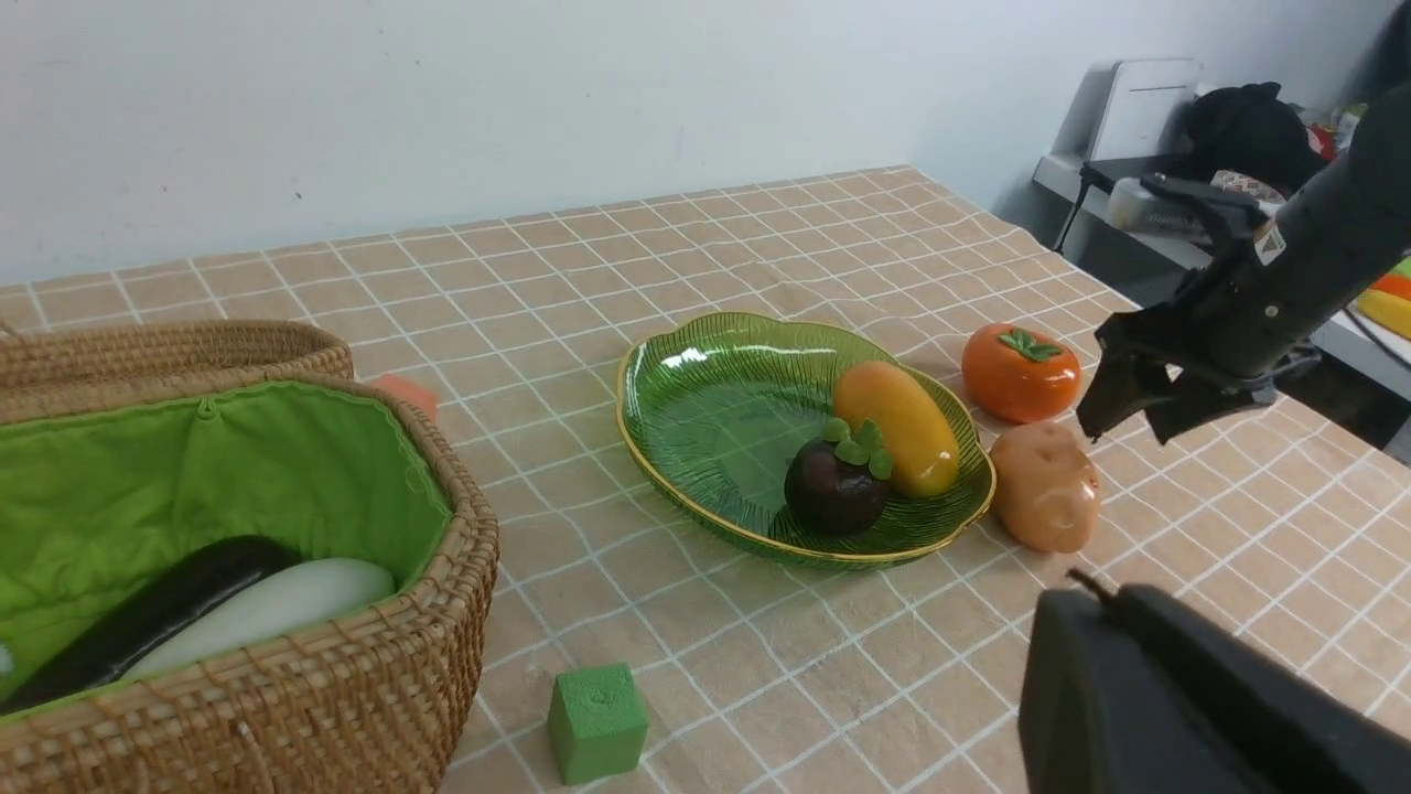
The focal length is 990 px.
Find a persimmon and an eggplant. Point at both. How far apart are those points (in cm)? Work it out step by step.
Persimmon: pixel (1021, 371), depth ≈ 72.9 cm
Eggplant: pixel (247, 558), depth ≈ 43.4 cm
Offset in the image plane ≈ 43.7 cm
Depth offset = 72.9 − 43.4 = 29.5 cm
Distance = √(offset in the image plane² + depth offset²) = √(43.7² + 29.5²) = 52.7 cm
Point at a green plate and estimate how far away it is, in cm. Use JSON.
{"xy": [728, 382], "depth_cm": 72.2}
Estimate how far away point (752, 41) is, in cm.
92.1
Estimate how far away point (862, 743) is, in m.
0.512
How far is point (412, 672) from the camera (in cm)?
35.0
